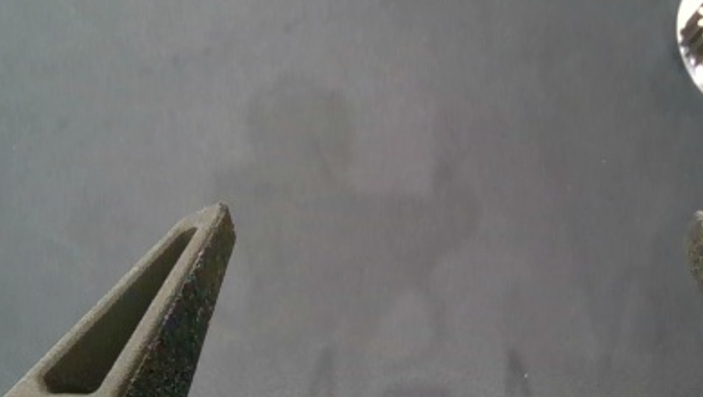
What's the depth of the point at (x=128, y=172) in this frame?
344mm

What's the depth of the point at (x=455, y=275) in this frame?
319mm

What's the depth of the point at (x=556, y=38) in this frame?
356mm

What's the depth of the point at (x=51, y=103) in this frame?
358mm

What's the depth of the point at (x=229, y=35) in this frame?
364mm

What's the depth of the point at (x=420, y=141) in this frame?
341mm

